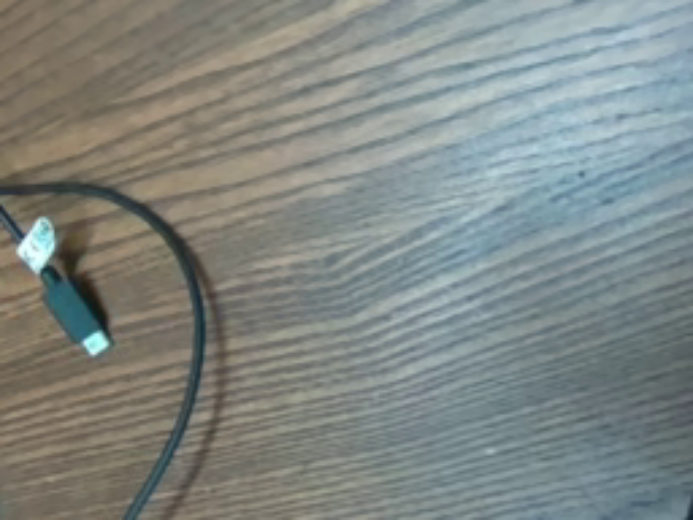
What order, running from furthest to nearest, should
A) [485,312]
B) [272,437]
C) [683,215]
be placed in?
[272,437], [485,312], [683,215]

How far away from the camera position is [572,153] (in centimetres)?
24.6

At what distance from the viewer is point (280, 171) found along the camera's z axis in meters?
0.276

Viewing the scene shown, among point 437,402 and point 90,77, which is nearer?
point 437,402

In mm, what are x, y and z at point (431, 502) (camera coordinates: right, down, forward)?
(26, 72, 270)

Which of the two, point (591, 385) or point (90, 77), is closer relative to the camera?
point (591, 385)

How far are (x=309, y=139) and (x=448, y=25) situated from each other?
0.179 ft

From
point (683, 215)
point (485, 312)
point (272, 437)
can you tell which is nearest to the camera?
point (683, 215)

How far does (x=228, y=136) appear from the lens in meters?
0.282

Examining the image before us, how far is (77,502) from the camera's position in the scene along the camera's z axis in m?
0.314

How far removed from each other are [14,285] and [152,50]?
0.100m

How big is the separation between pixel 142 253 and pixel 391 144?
0.309 feet

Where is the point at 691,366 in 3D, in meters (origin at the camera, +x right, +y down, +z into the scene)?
(0.094, 0.029, 0.241)

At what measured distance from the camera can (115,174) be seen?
0.974 feet

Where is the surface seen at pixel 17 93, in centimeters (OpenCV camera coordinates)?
(-11.7, -5.9, 30.8)

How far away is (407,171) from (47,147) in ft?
0.429

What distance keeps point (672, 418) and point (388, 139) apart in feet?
0.368

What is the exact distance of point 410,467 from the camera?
27.1 cm

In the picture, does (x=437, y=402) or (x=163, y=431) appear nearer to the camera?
(x=437, y=402)

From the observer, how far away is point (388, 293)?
0.880 ft

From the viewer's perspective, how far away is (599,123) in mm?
243

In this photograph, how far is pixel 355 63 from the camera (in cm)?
26.5

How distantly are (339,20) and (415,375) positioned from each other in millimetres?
110
